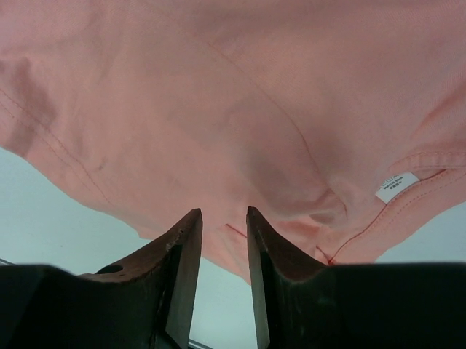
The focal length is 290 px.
### If you want to line up with the pink cloth at pixel (159,109), is it a left or a right move?
Left.

### If you want to line up with the small label at pixel (397,183), is it a left or a right move?
Right.

### Still short of the small label at pixel (397,183) after the jaws advance 0.01 meters straight ahead? (yes/no)
Yes.

### Moving forward 0.08 meters along where it's aimed, does the hand stay short of the pink cloth at pixel (159,109)? (yes/no)
No.

